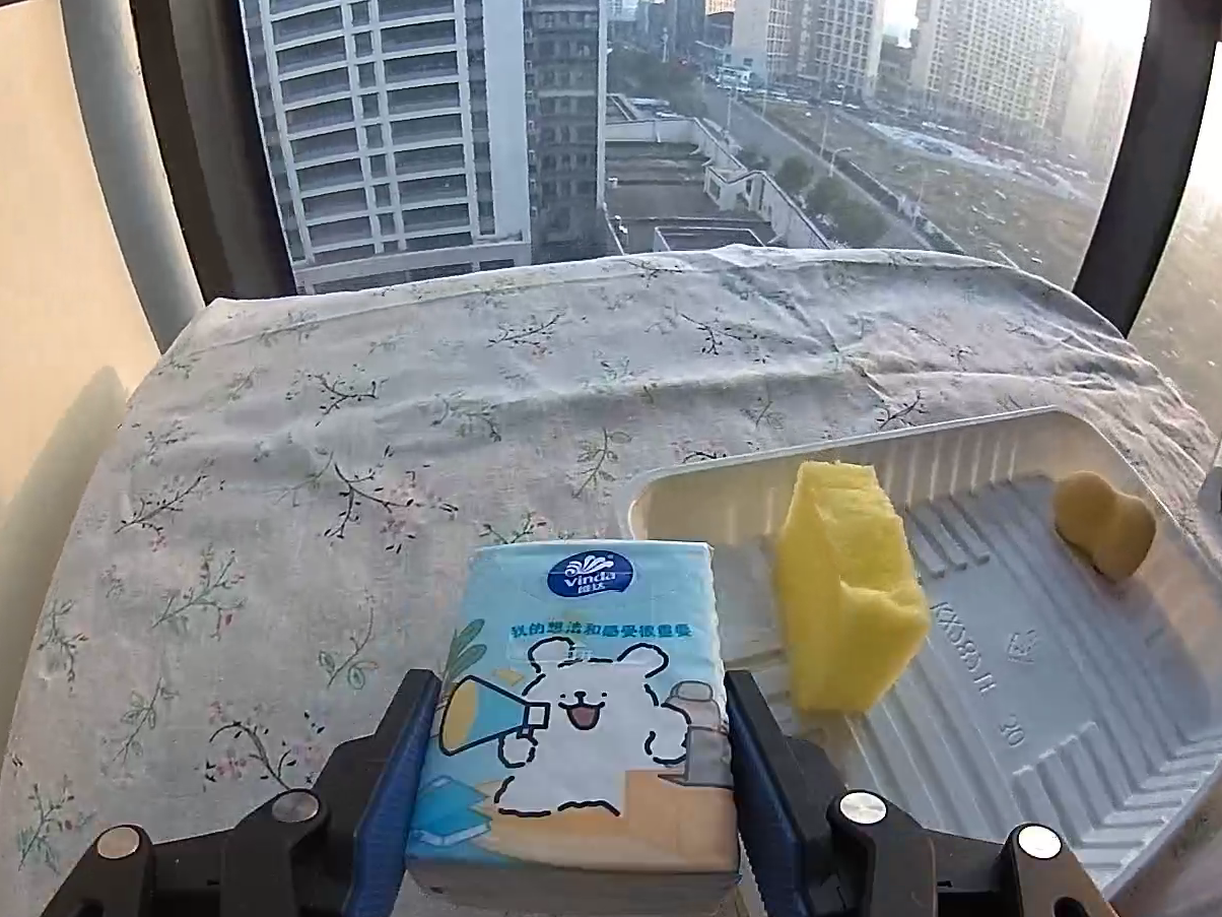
[request] To put a marker next to the blue tissue pack on the side farthest from the yellow egg-shaped sponge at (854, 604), should it go on the left or right of the blue tissue pack in the photo?
[reply] left
[request] Exchanging the blue tissue pack with the yellow egg-shaped sponge, does the blue tissue pack travel toward the image's left or right side?
[reply] right
[request] Subtracting the camera distance of the yellow egg-shaped sponge from that of the blue tissue pack, is the result positive or negative?
[reply] negative
